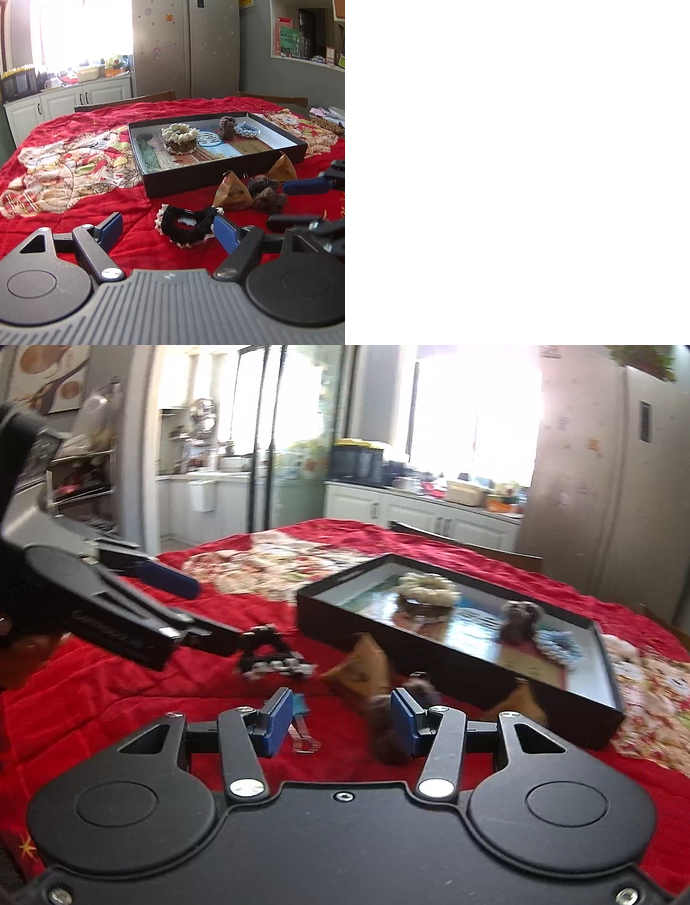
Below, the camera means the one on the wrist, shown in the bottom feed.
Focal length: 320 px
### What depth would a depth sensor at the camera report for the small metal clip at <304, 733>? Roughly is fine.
Roughly 202 mm.

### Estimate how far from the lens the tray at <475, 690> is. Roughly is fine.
Roughly 236 mm.

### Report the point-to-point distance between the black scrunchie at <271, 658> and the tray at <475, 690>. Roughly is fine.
Roughly 157 mm.

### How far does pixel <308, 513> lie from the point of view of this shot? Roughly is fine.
Roughly 2338 mm.

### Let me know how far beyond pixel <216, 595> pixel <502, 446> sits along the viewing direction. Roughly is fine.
Roughly 1410 mm.

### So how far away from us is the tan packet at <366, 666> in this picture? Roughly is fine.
Roughly 224 mm.

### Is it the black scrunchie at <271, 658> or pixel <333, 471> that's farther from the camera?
Pixel <333, 471>.

